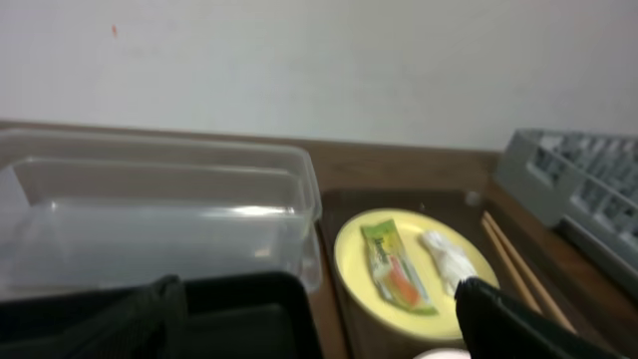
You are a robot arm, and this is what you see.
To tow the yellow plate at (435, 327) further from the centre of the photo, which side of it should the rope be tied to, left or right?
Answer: right
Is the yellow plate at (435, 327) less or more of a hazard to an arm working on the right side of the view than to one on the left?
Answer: more
